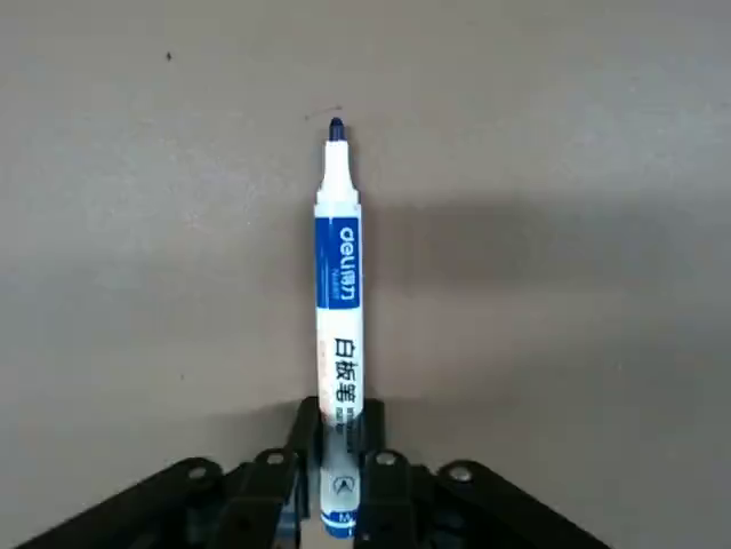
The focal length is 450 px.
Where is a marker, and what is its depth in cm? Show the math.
Position in the image: (338, 260)
Edges: (316, 328), (362, 327)
Size in pixels = sqrt((362 - 316)**2 + (328 - 327)**2) = 46 px
Real size ~ 1.4 cm
Depth = focal length * real size / size in pixels = 450 * 1.4 / 46 = 13.7 cm
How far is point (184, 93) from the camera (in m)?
0.143
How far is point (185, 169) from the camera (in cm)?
14.6
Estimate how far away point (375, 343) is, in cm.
15.2
